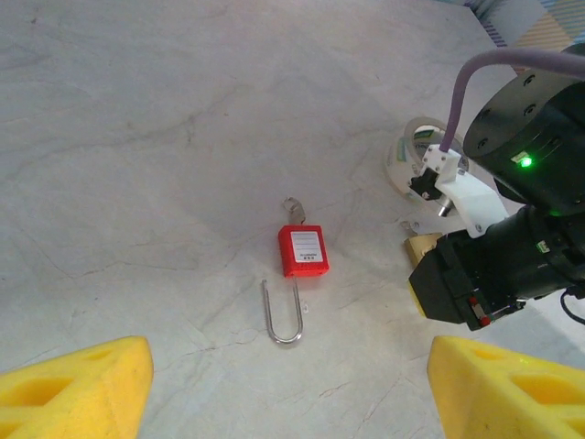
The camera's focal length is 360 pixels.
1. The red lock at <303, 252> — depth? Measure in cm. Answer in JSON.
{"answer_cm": 32.7}
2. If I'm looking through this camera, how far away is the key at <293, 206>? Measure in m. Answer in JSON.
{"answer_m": 0.369}
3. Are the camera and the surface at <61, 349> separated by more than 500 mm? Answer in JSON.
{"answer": false}
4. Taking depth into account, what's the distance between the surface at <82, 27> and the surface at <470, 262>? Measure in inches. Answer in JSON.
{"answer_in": 17.7}
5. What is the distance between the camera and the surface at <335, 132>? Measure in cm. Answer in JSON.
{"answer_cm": 44.6}
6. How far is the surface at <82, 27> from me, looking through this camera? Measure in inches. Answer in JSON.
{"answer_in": 15.2}
